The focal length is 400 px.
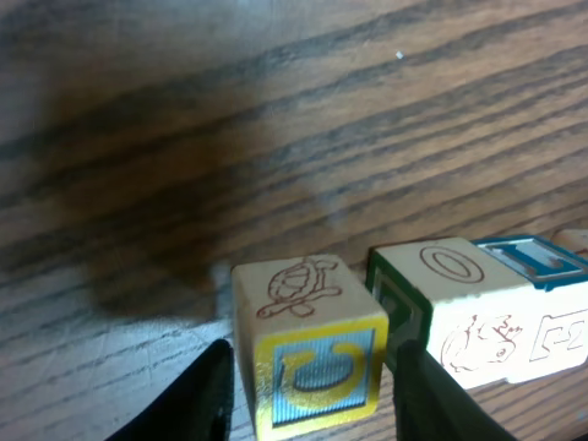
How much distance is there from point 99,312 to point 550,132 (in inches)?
5.35

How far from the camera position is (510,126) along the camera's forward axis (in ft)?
0.367

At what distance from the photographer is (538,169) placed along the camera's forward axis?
0.397 feet

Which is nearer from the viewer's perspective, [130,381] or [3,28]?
[3,28]

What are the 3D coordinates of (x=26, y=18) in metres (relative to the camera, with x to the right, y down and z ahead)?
(-0.049, -0.037, 0.074)

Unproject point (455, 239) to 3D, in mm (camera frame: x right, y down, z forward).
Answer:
(49, 6, 119)

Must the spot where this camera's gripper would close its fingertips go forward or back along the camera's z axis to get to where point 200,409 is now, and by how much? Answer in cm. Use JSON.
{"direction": "back", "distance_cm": 2.6}

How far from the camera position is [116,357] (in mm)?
104

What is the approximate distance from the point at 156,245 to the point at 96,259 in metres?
0.013

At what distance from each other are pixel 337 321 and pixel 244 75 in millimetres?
57

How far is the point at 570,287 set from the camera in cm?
9.8

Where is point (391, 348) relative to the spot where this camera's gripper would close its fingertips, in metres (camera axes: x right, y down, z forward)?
(0.023, 0.000, 0.009)

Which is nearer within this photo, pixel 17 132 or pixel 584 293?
pixel 17 132

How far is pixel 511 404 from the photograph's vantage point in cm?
16.4

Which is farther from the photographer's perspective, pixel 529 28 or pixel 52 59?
pixel 529 28

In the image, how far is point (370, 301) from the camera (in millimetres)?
89

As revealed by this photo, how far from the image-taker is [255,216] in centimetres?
10.0

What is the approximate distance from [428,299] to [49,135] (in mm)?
88

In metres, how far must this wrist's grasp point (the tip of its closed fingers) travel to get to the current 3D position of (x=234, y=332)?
0.024

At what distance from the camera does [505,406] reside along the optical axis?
0.163m

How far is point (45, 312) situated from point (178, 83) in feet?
0.201

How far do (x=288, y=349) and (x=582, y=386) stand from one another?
17.0 centimetres

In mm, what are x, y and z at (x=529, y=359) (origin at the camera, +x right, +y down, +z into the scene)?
(63, 37, 103)

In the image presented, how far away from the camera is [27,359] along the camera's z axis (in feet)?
0.319

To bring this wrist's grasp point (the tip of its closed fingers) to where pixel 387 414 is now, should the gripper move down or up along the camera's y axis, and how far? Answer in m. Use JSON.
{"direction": "down", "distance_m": 0.037}
